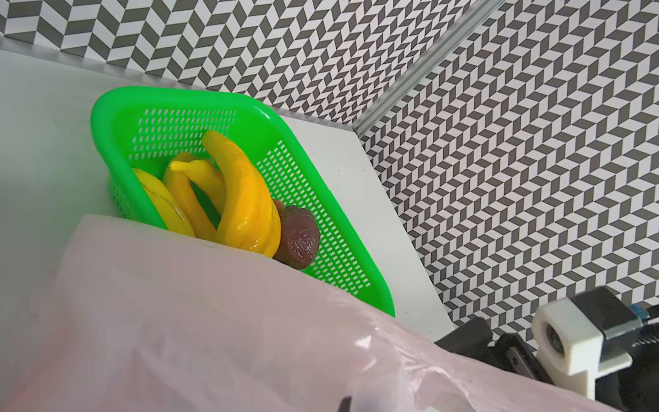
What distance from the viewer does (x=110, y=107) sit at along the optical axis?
33.9cm

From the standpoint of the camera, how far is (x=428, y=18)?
71.3cm

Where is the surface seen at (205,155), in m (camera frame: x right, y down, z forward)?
(-0.173, -0.064, 0.490)

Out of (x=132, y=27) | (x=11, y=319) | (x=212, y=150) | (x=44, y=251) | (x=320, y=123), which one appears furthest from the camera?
(x=320, y=123)

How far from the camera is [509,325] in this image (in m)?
0.756

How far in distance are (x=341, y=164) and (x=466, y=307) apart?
0.451 m

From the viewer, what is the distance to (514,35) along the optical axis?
0.725 m

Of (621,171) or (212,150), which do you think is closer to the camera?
(212,150)

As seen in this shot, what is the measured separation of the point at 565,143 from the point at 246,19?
0.646 meters

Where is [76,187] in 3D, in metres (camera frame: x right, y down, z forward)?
(-0.270, -0.016, 0.379)

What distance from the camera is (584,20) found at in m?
0.649

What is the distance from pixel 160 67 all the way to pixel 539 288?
2.724 ft

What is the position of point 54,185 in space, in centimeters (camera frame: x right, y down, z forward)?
(-28.3, -1.7, 36.6)

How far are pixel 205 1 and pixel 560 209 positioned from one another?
73.8 cm

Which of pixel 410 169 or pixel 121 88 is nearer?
pixel 121 88

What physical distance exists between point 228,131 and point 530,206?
25.09 inches

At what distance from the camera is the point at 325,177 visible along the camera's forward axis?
0.715 m

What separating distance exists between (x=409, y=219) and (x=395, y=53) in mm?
385

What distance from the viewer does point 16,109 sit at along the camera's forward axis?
1.263 feet

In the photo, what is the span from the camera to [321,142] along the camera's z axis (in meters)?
0.780

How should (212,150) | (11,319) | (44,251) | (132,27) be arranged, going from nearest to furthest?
(11,319), (44,251), (212,150), (132,27)

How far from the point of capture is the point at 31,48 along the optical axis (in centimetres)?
43.6

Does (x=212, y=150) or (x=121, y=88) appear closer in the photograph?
(x=121, y=88)
